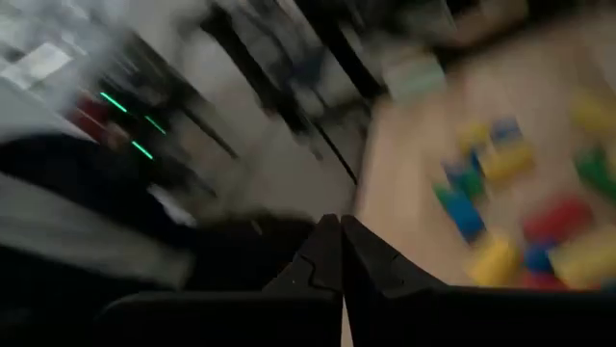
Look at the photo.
Operator: To find the blue block near (537, 264) in a copy of this photo flipped top-to-bottom, should you look on the right or left?
Robot: right
Operator: If someone wants the gripper to touch the blue block near (537, 264), which way, left or right, should they move it in the camera's view?
Robot: right
